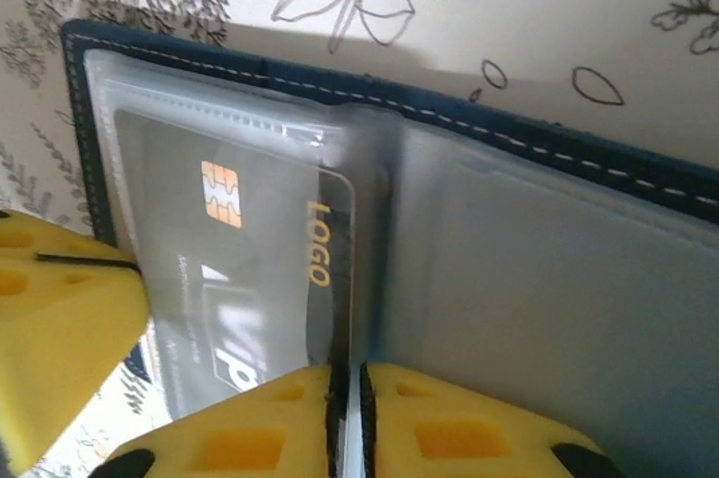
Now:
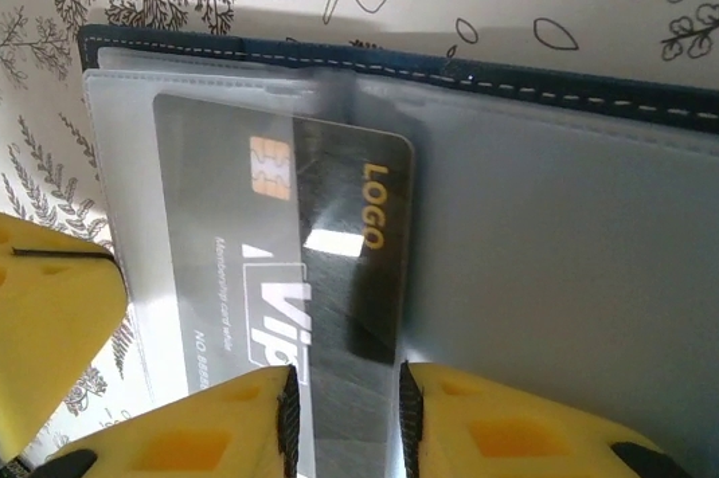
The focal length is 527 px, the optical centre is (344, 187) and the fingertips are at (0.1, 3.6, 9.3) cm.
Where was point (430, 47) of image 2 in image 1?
[451, 89]
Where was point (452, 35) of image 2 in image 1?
[477, 78]
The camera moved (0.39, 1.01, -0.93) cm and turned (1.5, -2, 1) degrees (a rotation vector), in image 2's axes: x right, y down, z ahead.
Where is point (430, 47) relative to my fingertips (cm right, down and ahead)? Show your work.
Match in image 1: (451, 89)
Lens distortion: small
Without the rotation = (451, 89) rotated by (-1.5, 2, -1) degrees = (468, 100)
Disparity in y = 100 - 47 = 53 px
Pixels from centre = 100 - 187 = -87 px
Depth = (focal length * move down - pixels from centre * move ahead) / disparity = (527 * 1.01 - (-87) * (-0.93)) / 53 = (532.27 - 80.91) / 53 = 451.36 / 53 = 8.5 cm
Right of the camera = (x - centre x) * depth / focal length = (430 - 344) * 8.5 / 527 = 1.4 cm
Down from the camera = (y - centre y) * depth / focal length = (47 - 187) * 8.5 / 527 = -2.3 cm
From the fingertips = (right, down, depth) - fingertips = (1.4, -2.3, 8.5) - (0.1, 3.6, 9.3) = (1.3, -5.9, -0.8) cm
Would closing now pinch that exact spot? no
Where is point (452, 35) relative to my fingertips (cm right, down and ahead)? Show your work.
Match in image 1: (477, 78)
Lens distortion: small
Without the rotation = (477, 78) rotated by (-1.5, 2, -1) degrees = (494, 89)
Disparity in y = 89 - 35 = 54 px
Pixels from centre = 89 - 187 = -98 px
Depth = (focal length * move down - pixels from centre * move ahead) / disparity = (527 * 1.01 - (-98) * (-0.93)) / 54 = (532.27 - 91.14) / 54 = 441.13 / 54 = 8.2 cm
Right of the camera = (x - centre x) * depth / focal length = (452 - 344) * 8.2 / 527 = 1.7 cm
Down from the camera = (y - centre y) * depth / focal length = (35 - 187) * 8.2 / 527 = -2.4 cm
From the fingertips = (right, down, depth) - fingertips = (1.7, -2.4, 8.2) - (0.1, 3.6, 9.3) = (1.6, -6.0, -1.1) cm
Would closing now pinch that exact spot? no
